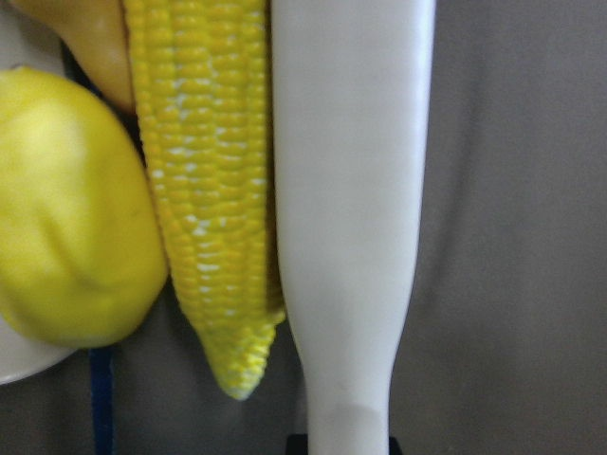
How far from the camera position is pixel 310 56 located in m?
0.10

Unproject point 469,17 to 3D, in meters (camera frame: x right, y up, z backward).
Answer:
(0.059, 0.075, -0.157)

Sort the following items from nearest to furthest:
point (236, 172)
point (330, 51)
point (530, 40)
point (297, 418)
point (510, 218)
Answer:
point (330, 51)
point (236, 172)
point (530, 40)
point (510, 218)
point (297, 418)

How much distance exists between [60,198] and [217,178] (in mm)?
48

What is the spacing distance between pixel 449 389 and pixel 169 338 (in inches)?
5.12

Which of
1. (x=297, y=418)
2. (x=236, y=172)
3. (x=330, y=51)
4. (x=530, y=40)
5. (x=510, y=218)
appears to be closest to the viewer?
(x=330, y=51)

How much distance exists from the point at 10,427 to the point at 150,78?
187mm

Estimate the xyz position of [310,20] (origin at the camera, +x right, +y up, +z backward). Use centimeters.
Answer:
(0.1, 4.7, -9.9)

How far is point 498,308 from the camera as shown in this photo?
192mm

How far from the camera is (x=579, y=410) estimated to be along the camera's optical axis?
0.21 m

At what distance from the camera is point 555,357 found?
200 millimetres

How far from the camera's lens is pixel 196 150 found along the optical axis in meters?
0.12

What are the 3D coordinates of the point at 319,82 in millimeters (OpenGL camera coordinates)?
(3, 33, -102)

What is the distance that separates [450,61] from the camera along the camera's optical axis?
0.528ft

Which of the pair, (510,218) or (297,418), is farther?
(297,418)

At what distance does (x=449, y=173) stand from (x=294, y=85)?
92 millimetres

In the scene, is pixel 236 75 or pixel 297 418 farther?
pixel 297 418

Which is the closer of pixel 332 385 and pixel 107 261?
pixel 332 385

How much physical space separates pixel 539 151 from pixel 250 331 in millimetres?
130

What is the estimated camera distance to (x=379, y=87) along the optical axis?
10.0 centimetres

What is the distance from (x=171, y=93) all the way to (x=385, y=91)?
56 mm

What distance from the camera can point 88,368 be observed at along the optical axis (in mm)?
196

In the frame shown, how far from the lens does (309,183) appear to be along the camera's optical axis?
108mm
